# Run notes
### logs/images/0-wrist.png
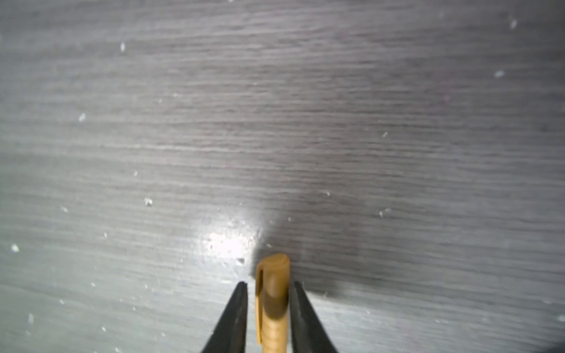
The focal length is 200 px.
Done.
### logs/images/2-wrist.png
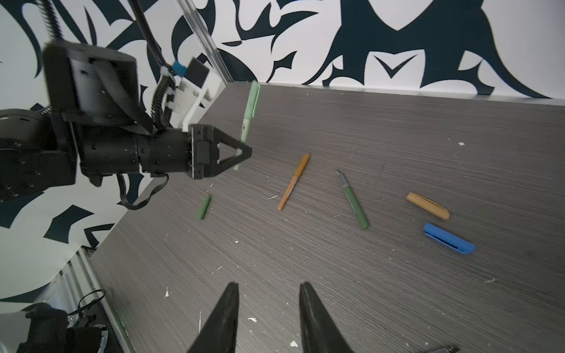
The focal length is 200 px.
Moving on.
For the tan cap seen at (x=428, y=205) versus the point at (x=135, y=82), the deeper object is the tan cap seen at (x=428, y=205).
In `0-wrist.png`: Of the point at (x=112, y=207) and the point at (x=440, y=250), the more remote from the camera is the point at (x=112, y=207).
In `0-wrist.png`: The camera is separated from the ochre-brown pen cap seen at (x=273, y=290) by nine centimetres.
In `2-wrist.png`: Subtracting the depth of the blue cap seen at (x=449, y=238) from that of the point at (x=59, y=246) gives twenty-nine centimetres.
